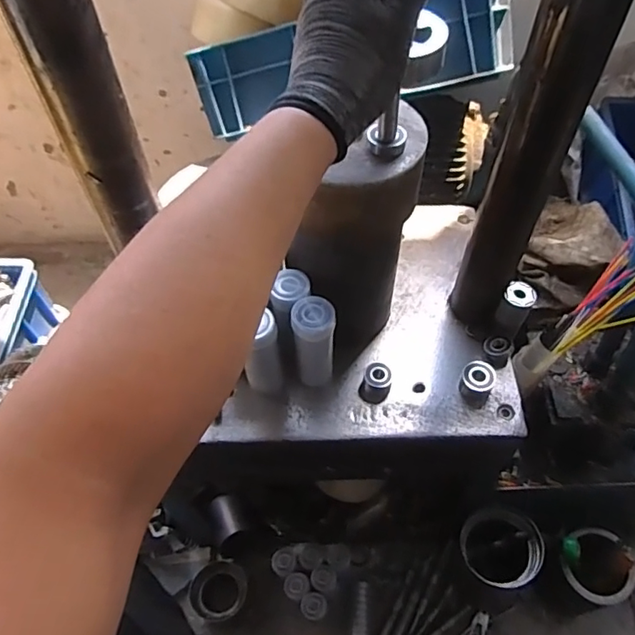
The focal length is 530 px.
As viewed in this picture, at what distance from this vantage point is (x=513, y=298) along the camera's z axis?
24.03 inches

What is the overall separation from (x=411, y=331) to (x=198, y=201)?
0.423 metres

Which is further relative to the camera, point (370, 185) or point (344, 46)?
point (370, 185)

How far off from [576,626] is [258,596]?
1.780 feet

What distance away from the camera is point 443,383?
62.3 centimetres

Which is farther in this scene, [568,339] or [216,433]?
[568,339]

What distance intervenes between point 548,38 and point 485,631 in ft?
2.781

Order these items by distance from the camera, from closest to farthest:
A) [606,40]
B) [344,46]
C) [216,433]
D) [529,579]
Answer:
[344,46]
[606,40]
[216,433]
[529,579]

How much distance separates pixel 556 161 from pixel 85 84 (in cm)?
40.7

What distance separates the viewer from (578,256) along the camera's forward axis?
787 millimetres

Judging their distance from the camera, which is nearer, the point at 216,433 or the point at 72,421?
the point at 72,421

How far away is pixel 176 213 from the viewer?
0.981ft

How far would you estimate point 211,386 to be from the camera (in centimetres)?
28.7

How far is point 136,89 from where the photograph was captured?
1.091 m

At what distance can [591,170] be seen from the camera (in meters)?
1.031

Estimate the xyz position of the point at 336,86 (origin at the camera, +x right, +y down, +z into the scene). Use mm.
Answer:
(13, -148, 355)

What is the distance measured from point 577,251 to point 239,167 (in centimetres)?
64.6

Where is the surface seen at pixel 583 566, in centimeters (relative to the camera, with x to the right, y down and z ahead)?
(41.2, 38.4, 76.7)

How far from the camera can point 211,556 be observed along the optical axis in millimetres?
901

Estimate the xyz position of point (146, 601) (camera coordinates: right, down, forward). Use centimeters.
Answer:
(-17.2, 28.6, 52.4)

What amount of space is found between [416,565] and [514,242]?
1.983 ft

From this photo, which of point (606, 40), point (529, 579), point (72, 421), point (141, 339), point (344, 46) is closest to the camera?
point (72, 421)

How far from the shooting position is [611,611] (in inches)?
33.21
